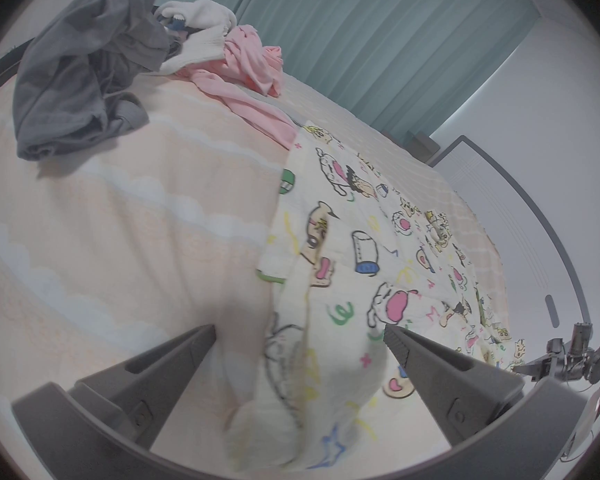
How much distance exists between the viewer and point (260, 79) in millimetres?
218

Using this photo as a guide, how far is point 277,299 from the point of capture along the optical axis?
0.288ft

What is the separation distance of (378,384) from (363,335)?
3.3 centimetres

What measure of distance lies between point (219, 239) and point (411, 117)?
1.799m

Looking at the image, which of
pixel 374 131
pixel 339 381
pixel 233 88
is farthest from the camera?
pixel 374 131

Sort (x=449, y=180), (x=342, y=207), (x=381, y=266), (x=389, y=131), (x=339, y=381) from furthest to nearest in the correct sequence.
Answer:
(x=389, y=131) > (x=449, y=180) > (x=342, y=207) > (x=381, y=266) > (x=339, y=381)

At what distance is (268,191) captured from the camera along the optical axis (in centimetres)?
13.4

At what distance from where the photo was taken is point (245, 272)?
9.2 centimetres

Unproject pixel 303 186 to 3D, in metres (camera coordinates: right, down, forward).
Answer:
(0.003, -0.046, 0.148)

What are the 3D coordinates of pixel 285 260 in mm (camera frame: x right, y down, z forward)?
(-8, 12, 102)

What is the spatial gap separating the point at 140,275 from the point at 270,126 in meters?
0.195

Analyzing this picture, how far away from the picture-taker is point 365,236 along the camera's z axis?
0.148m

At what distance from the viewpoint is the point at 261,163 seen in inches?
5.90

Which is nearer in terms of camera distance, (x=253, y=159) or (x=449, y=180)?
(x=253, y=159)

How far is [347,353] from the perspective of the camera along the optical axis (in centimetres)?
8.3

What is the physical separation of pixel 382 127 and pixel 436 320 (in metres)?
1.649

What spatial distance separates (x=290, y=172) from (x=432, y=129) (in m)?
1.856

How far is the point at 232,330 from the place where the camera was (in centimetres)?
7.2

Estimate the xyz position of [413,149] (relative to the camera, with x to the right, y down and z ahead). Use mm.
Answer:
(958, -768, 1267)

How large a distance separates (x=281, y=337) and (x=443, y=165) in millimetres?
1588

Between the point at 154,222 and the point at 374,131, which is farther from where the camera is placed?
the point at 374,131

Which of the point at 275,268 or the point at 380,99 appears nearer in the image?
the point at 275,268

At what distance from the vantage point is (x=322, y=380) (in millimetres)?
69
